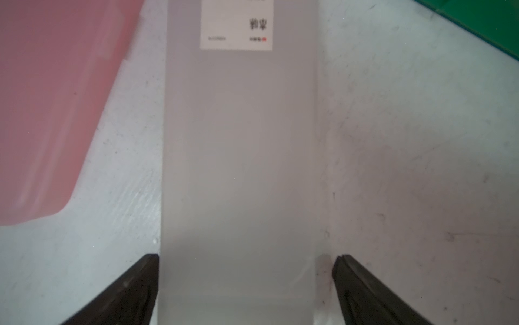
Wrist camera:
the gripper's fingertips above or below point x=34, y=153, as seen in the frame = Below.
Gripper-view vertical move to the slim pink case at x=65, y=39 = Up.
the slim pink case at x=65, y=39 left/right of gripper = Left.
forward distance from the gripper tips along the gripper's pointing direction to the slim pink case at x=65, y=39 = 2.1 in.
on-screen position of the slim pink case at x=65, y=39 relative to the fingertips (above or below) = Above.
